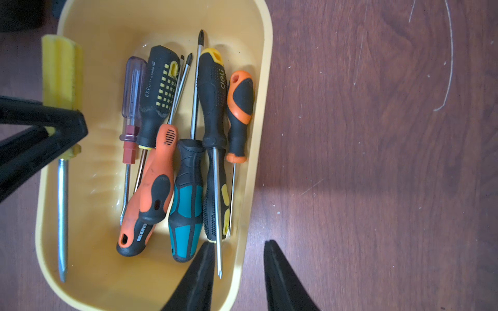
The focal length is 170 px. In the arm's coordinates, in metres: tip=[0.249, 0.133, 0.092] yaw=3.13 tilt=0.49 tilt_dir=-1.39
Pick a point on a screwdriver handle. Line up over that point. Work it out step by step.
Screwdriver handle: at (185, 213)
Spot straight below the gripper: (244, 236)
Gap right in the picture ≈ -0.055 m
Gap up in the picture ≈ 0.001 m
Picture right, in the arm's axes = (cos(yaw), sin(yaw)) = (cos(3.13), sin(3.13)) = (-1.000, 0.012)
Picture up, in the arm's axes = (-sin(yaw), cos(yaw)) = (-0.012, -1.000)
Move = gap right × picture right + gap up × picture up = -0.055 × (-1.000, 0.012) + 0.001 × (-0.012, -1.000) = (0.055, -0.002) m
Goal = tip + move = (0.249, 0.133) + (0.055, -0.002) = (0.304, 0.131) m
Length of the move = √(0.055² + (-0.002)²) = 0.055 m
Lined up before moving (within 0.02 m)? 0.055 ≥ 0.02, so no
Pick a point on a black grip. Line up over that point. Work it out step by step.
Black grip: at (163, 64)
Spot straight below the gripper: (244, 236)
Gap right in the picture ≈ -0.080 m
Gap up in the picture ≈ 0.127 m
Picture right, in the arm's axes = (cos(yaw), sin(yaw)) = (cos(3.13), sin(3.13)) = (-1.000, 0.012)
Picture up, in the arm's axes = (-sin(yaw), cos(yaw)) = (-0.012, -1.000)
Move = gap right × picture right + gap up × picture up = -0.080 × (-1.000, 0.012) + 0.127 × (-0.012, -1.000) = (0.078, -0.128) m
Goal = tip + move = (0.249, 0.133) + (0.078, -0.128) = (0.327, 0.005) m
Length of the move = √(0.078² + (-0.128)²) = 0.150 m
Lined up before moving (within 0.02 m)? 0.150 ≥ 0.02, so no
